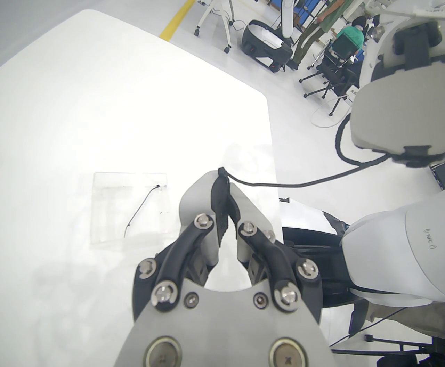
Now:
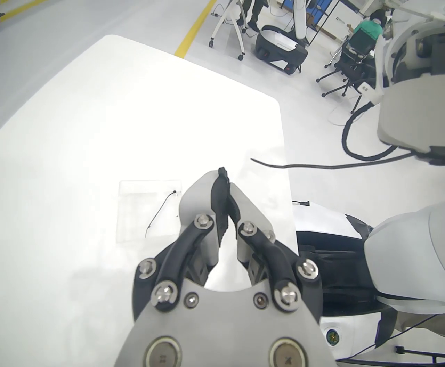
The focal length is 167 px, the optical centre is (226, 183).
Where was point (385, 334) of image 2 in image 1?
[357, 325]
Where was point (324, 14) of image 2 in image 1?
[310, 15]
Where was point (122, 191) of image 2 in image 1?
[97, 184]
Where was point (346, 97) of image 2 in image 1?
[325, 99]
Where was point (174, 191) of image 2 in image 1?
[158, 185]
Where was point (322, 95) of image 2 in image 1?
[304, 96]
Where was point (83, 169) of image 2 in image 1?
[50, 156]
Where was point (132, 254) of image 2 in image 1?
[109, 255]
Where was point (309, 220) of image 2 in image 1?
[289, 216]
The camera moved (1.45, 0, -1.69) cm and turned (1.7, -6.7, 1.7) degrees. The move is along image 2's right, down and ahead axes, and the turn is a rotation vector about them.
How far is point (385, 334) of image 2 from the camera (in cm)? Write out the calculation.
Same point in image 1: (357, 325)
Lens distortion: too large to triangulate
Depth: about 59.5 cm
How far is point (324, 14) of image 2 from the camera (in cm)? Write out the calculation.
Same point in image 1: (310, 15)
Lens distortion: too large to triangulate
Depth: about 299.2 cm
